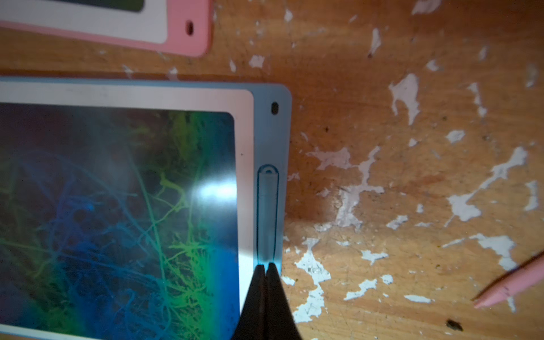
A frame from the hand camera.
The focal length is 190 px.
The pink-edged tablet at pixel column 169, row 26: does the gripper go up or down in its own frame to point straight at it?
Up
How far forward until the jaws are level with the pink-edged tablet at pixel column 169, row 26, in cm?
~3.0 centimetres
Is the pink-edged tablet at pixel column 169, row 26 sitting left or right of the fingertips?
Left
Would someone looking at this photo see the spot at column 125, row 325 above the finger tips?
No
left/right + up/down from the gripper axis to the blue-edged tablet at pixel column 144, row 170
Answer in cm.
6.1 centimetres to the left and 4.4 centimetres up
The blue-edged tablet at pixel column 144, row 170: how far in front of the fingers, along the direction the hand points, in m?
~0.020 metres
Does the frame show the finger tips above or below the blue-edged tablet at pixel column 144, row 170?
Below
